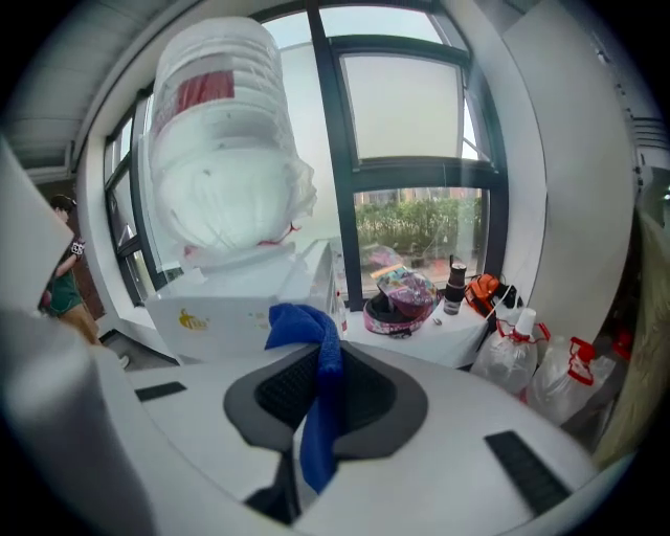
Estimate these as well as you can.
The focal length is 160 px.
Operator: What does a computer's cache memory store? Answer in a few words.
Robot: Frequently used data, for quick access
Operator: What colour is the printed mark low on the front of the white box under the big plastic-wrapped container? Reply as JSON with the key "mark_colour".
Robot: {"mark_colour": "yellow"}
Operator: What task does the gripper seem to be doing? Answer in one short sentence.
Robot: It seems to be holding a piece of fabric, perhaps to wipe or move it.
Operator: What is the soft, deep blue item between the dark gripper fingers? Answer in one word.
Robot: Cloth
Operator: which one is more distant the spot at column 329, row 379 or the surface at column 348, row 317
Reply in plain English.
Robot: The surface at column 348, row 317 is deeper.
